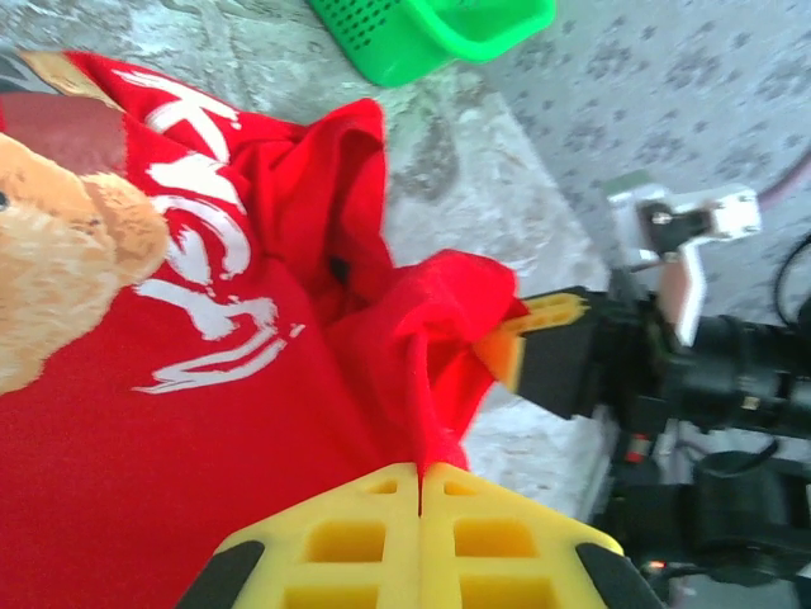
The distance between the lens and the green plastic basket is 37.2 centimetres.
